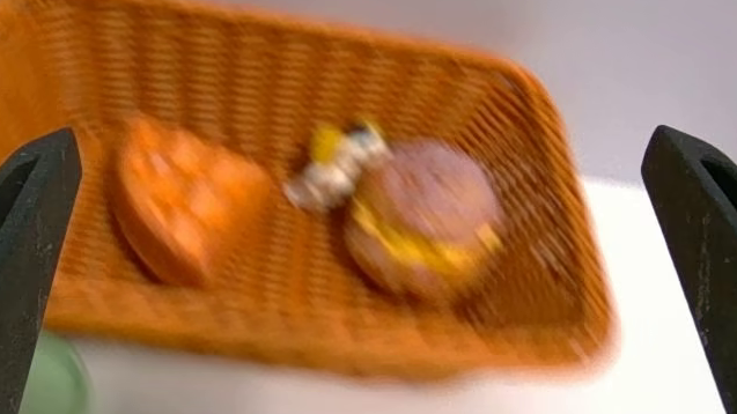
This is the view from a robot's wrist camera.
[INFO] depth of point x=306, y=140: 44.5 centimetres
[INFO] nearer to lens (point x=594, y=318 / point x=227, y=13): Point x=594, y=318
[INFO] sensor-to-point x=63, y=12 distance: 38.3 centimetres
